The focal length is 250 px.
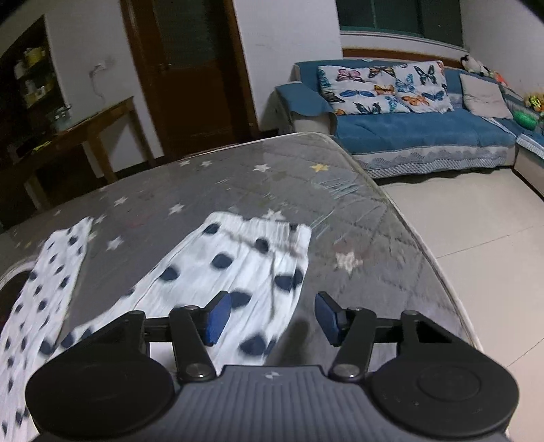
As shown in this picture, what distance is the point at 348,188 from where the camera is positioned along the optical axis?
28.0cm

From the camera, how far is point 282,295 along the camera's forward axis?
178 millimetres

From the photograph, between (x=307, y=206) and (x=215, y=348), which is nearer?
(x=215, y=348)

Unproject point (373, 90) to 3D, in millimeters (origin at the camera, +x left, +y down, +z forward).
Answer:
(-725, -1048, 1490)

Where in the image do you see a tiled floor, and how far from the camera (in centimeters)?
(476, 272), 84.1 centimeters

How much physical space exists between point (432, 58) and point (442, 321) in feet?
9.577

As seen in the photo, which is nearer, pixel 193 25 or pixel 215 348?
pixel 215 348

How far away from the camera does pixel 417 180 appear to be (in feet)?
4.544

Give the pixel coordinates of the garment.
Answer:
(51,272)

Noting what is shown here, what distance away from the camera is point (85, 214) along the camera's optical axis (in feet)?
1.199

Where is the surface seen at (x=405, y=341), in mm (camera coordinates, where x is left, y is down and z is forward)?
(-41, 32, 65)

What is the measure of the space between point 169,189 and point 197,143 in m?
2.059

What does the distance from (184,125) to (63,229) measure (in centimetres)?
201.4

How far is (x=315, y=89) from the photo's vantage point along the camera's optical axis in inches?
63.29

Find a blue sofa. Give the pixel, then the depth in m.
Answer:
(424, 135), 1.168 m

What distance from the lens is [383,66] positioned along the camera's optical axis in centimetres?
145.7

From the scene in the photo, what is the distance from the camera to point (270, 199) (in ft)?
0.946

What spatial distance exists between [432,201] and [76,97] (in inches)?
111.62

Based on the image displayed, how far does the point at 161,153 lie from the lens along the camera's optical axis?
2003 mm

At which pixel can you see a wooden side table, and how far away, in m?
[85, 129], 1.064 m

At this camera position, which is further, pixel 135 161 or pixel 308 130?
pixel 135 161
